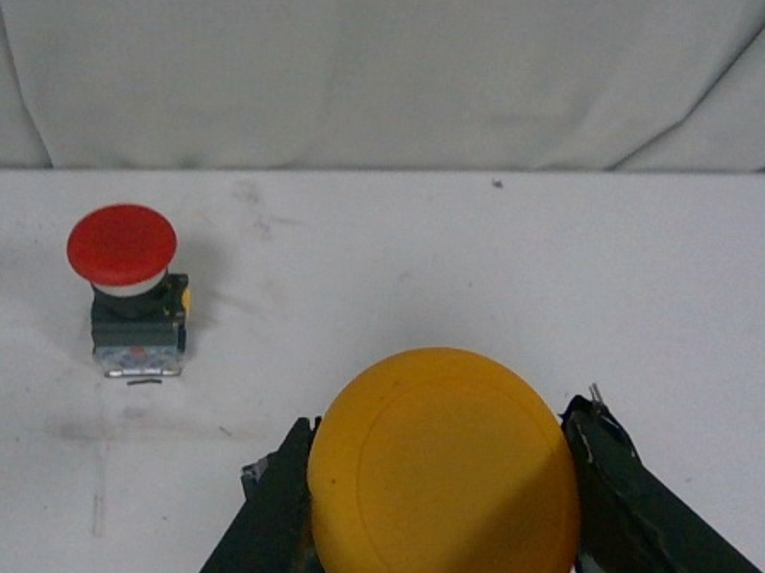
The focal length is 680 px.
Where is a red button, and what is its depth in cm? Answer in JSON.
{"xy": [122, 245], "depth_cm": 24.5}
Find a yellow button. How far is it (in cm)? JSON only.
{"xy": [445, 510], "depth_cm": 8.0}
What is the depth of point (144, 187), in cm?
35.9
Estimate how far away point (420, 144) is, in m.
0.369
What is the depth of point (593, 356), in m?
0.332
